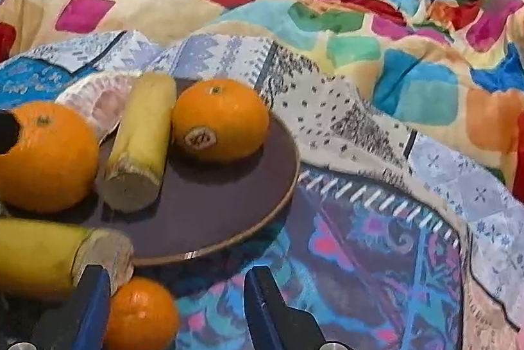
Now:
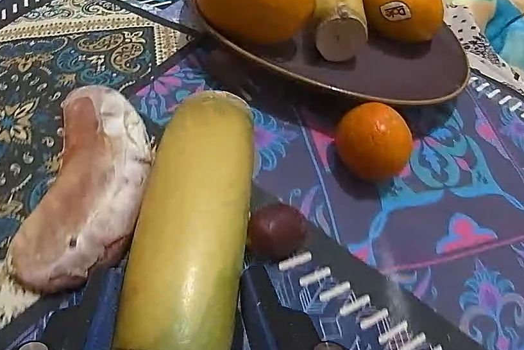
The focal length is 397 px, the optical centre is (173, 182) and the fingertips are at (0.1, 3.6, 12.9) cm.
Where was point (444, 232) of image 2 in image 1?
out of view
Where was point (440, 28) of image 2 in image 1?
[270, 135]
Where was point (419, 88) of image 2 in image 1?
[230, 223]
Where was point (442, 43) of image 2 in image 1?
[274, 151]
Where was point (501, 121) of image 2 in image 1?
[350, 223]
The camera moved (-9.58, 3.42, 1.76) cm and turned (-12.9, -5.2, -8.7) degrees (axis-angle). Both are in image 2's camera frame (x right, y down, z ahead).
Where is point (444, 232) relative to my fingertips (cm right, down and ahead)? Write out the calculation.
Match in image 1: out of view, so can't triangulate
Depth ≈ 15.5 cm
Right of the camera ≈ 12.8 cm
Down from the camera ≈ 2.3 cm
From the fingertips = (right, down, depth) − fingertips = (12.8, 2.3, 15.5) − (0.1, 3.6, 12.9) = (12.7, -1.3, 2.6) cm
Would closing now pinch that exact spot? no
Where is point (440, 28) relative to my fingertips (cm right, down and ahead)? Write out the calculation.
Match in image 1: (270, 135)
Lens distortion: too large to triangulate
Depth ≈ 23.1 cm
Right of the camera ≈ 20.0 cm
Down from the camera ≈ -11.5 cm
From the fingertips = (right, down, depth) − fingertips = (20.0, -11.5, 23.1) − (0.1, 3.6, 12.9) = (19.9, -15.1, 10.2) cm
Would closing now pinch that exact spot? no
